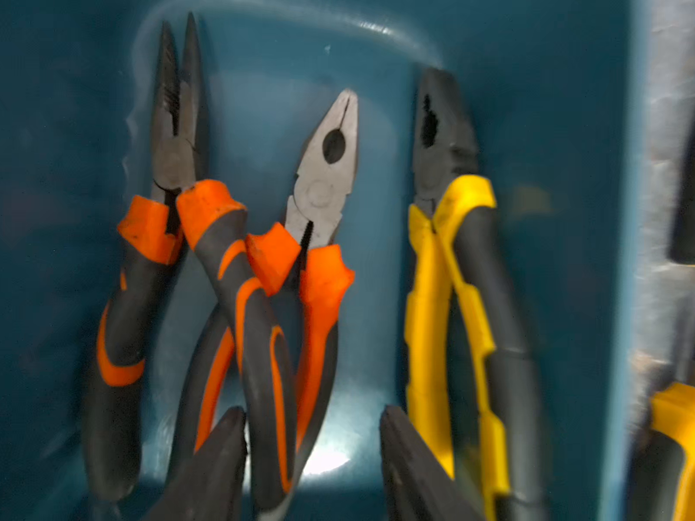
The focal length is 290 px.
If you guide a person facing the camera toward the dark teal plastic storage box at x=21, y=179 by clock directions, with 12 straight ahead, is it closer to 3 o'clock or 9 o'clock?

3 o'clock

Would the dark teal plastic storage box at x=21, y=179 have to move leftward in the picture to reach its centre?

no

